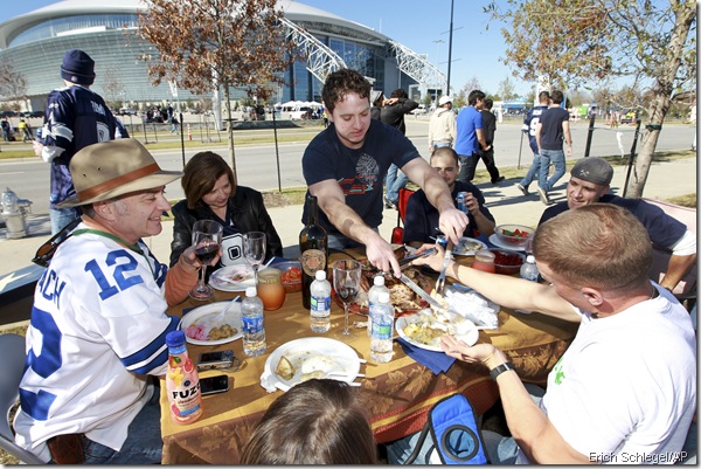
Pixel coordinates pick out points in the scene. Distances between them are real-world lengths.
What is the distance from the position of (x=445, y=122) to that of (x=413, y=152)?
5.94 metres

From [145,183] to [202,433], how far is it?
115cm

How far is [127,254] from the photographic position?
1.75 m

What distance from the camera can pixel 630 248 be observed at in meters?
1.40

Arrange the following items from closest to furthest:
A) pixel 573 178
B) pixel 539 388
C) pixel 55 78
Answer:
pixel 539 388
pixel 573 178
pixel 55 78

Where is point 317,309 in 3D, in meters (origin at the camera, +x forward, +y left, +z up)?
(1.99, 0.17, -0.38)

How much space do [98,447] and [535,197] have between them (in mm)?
10027

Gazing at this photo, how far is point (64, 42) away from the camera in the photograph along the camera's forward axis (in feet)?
227

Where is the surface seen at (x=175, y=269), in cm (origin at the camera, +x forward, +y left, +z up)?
(231, 102, -21)

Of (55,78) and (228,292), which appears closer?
(228,292)

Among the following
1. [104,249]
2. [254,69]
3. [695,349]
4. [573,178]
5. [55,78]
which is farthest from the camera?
[55,78]

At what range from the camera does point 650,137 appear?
19.1ft

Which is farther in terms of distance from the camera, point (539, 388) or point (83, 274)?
point (539, 388)

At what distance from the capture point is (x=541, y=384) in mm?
2305

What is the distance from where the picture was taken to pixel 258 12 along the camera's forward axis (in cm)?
806

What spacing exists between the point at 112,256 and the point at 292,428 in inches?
46.2

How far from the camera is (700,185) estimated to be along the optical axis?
272 centimetres

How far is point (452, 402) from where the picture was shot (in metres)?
1.64

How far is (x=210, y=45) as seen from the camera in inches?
326

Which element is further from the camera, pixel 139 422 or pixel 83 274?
pixel 139 422

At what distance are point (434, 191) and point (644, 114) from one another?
18.8ft

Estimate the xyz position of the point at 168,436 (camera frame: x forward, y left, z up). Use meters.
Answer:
(1.42, 0.65, -0.73)

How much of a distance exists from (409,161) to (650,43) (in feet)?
13.2
